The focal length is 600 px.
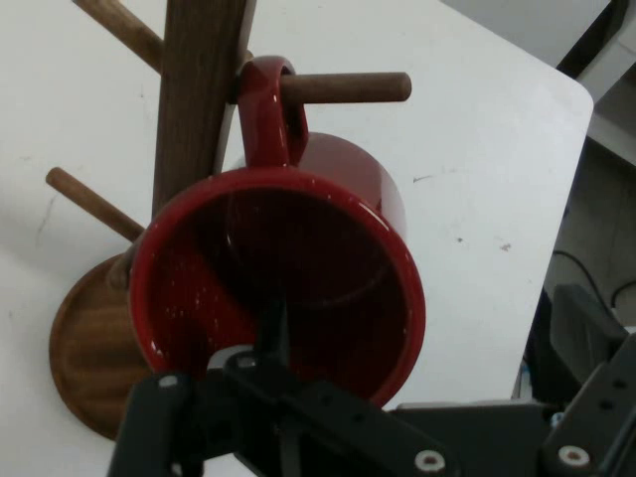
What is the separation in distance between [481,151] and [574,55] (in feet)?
2.83

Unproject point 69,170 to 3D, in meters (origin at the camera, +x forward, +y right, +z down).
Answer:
(0.463, -0.190, -0.051)

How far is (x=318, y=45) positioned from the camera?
631 millimetres

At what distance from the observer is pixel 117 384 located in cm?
37.2

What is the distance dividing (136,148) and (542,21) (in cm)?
82.1

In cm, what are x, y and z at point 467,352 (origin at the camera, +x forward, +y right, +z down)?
(50.6, 12.5, 9.6)

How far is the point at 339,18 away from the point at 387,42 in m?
0.06

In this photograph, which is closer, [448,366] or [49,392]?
[49,392]

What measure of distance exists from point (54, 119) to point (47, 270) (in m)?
0.13

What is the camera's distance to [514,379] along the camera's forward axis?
19.96 inches

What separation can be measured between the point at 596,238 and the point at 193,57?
1.42 meters

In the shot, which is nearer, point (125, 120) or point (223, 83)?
point (223, 83)

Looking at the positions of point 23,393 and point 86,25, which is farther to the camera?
point 86,25

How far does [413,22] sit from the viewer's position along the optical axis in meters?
0.70

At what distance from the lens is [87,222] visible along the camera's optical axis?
1.460 feet

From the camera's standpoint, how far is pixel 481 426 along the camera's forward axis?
0.362ft

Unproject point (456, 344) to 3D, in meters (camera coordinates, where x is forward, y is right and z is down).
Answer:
(0.507, 0.116, 0.090)

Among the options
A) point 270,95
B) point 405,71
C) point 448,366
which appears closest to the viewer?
point 270,95

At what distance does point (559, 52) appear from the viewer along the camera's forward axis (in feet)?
3.55

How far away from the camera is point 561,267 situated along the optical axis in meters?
1.34

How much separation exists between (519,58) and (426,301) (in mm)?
369

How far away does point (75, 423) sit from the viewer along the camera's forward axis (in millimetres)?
377

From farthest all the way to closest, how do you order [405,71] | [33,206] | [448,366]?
[405,71] > [448,366] > [33,206]
